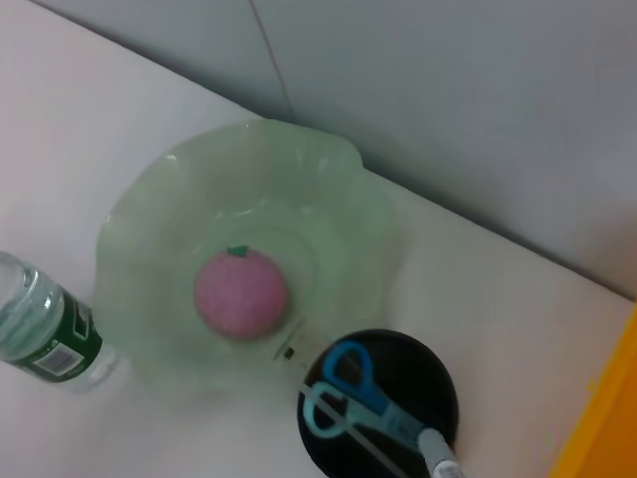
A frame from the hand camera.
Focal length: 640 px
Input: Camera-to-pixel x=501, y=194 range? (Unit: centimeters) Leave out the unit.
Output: 44.7
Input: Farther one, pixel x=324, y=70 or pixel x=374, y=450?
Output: pixel x=324, y=70
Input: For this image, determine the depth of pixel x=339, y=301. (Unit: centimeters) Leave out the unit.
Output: 46.3
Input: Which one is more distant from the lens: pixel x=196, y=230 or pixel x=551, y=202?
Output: pixel x=196, y=230
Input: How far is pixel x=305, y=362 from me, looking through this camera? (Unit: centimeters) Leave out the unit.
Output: 32.1
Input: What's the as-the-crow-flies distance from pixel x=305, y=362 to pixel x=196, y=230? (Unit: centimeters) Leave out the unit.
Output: 21.7
